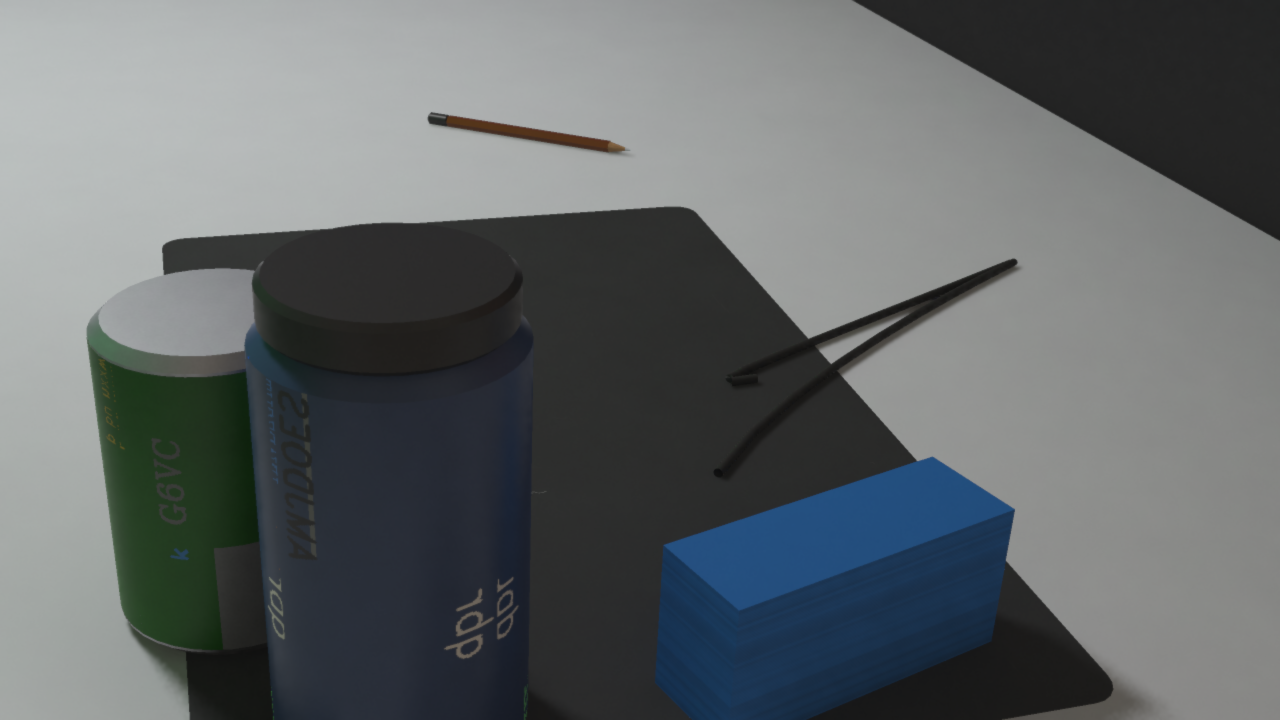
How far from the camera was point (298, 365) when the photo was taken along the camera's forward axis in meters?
0.394

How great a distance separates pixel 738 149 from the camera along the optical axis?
3.266 ft

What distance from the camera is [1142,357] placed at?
0.743 metres

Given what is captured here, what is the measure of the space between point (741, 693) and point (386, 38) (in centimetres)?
84.3

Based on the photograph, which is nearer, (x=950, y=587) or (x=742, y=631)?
(x=742, y=631)

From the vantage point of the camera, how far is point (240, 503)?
18.84 inches

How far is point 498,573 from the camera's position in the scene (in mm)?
429

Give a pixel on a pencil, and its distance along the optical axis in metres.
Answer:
(525, 133), 0.990 metres

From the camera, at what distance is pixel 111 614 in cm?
52.4

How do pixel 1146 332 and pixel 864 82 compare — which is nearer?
pixel 1146 332

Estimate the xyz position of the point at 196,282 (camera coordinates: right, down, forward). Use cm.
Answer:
(-14.6, -2.5, 50.5)

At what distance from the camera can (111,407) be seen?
1.543ft

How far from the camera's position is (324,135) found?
0.983 metres

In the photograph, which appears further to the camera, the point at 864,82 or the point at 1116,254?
the point at 864,82

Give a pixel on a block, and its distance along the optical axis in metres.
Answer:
(830, 595), 0.471 metres

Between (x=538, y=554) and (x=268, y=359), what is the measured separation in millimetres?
192

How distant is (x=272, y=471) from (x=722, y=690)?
15.4cm

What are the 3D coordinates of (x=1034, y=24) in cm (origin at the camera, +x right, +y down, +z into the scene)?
(28.5, -24.3, 111.1)

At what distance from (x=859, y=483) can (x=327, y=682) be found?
191 millimetres
